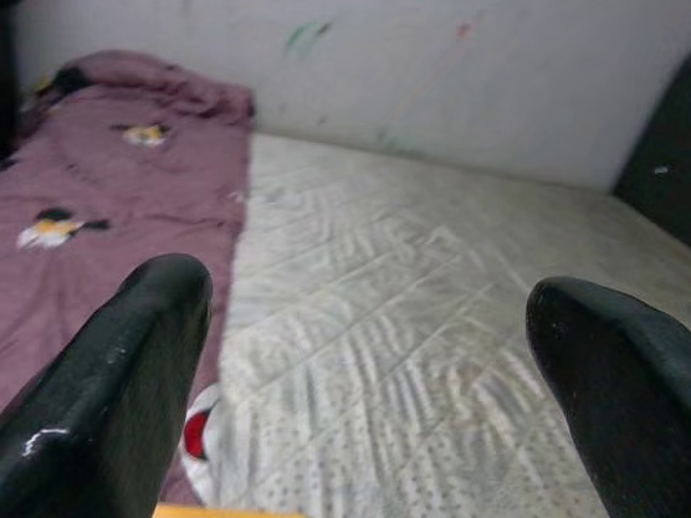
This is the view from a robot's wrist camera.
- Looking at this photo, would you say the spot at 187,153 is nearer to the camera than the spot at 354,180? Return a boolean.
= true
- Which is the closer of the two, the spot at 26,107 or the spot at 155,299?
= spot at 155,299
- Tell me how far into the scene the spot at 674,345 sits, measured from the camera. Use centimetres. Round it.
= 7
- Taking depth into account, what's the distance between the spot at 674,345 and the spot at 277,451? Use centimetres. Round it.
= 54
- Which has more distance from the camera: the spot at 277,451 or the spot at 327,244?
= spot at 327,244
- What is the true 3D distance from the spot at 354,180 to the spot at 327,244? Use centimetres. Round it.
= 36
